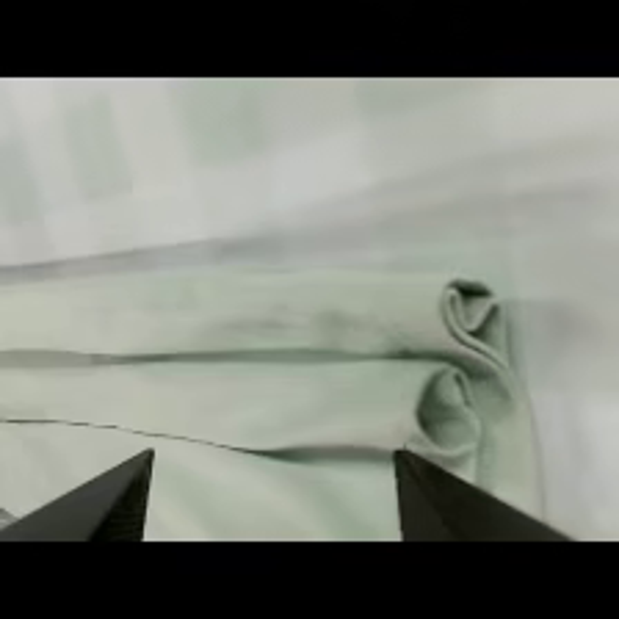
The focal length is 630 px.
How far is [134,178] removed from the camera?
274 mm

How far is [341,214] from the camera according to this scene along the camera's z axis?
209 mm

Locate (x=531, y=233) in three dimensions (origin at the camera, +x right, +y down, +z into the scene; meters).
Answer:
(0.071, -0.030, 0.170)

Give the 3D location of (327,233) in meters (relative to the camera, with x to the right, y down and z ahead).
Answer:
(0.020, -0.038, 0.215)

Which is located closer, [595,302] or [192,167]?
[595,302]

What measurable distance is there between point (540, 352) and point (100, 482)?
0.127 m

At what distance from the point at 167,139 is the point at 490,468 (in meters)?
0.171

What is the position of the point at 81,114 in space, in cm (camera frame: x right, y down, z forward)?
(-8.4, -10.3, 28.5)

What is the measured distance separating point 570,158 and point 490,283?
0.040m

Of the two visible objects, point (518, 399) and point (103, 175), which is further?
point (103, 175)

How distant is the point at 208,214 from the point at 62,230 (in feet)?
0.373

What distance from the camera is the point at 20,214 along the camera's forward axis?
35.1 cm

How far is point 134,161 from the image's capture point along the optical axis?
269 mm

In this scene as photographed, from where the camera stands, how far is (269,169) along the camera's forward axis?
8.77 inches

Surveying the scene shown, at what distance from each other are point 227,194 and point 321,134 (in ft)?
0.164

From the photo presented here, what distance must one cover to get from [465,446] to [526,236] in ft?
0.225

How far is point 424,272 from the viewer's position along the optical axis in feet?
0.652

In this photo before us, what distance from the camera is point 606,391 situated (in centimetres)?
17.1

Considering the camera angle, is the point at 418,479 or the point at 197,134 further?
the point at 197,134

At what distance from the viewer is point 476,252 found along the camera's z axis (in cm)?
18.4

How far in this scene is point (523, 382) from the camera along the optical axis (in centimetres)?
18.7
